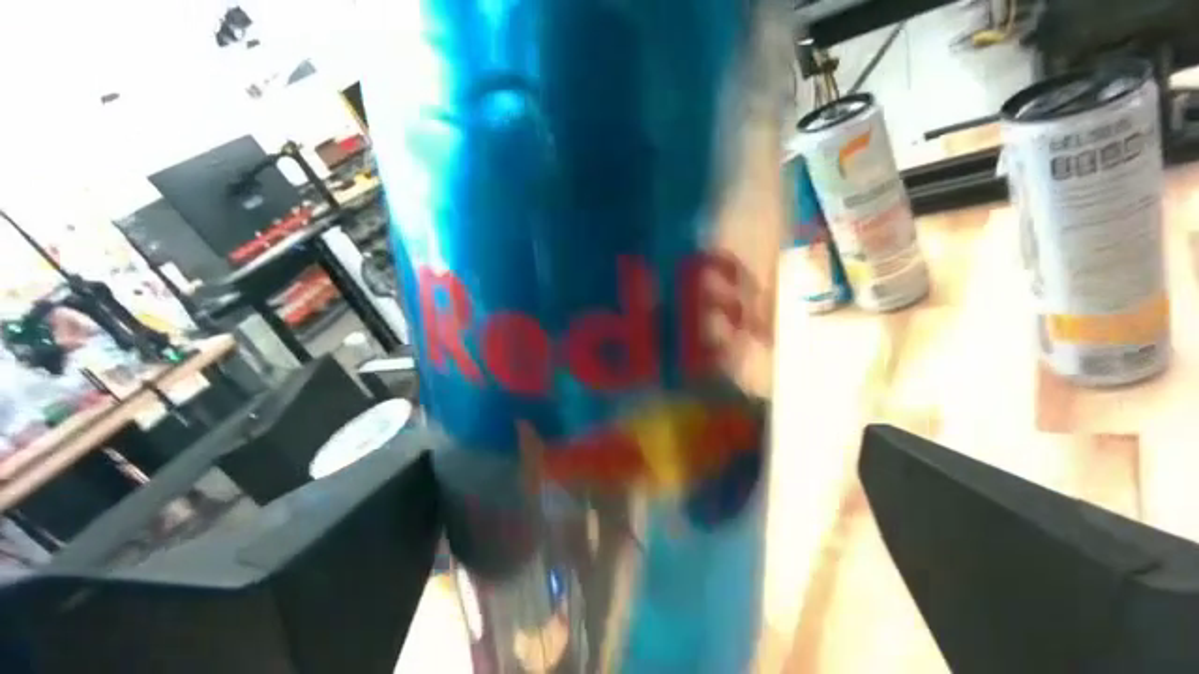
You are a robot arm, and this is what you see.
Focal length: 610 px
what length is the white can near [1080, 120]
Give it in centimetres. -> 15.8
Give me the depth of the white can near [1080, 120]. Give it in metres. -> 0.257
